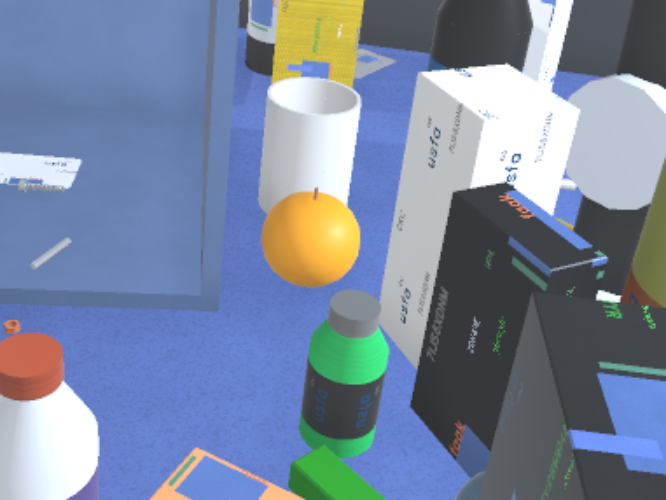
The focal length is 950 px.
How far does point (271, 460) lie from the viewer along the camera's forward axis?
0.586 metres

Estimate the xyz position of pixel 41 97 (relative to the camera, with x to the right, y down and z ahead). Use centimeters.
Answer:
(-29.1, -15.2, 92.4)

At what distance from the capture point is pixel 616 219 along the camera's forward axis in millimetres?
692

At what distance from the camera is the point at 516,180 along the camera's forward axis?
594 millimetres

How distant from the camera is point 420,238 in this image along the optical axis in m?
0.641

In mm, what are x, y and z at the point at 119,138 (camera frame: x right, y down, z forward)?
(-202, -105, 886)

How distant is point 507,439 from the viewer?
40.5 centimetres

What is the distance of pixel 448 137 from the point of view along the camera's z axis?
591 millimetres

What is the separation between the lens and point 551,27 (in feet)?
3.361

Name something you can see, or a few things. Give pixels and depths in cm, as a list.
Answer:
- mug (308, 138): 77.4 cm
- bottle (345, 376): 56.1 cm

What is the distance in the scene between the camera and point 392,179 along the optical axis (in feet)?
2.982

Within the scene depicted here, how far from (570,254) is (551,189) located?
0.112 meters
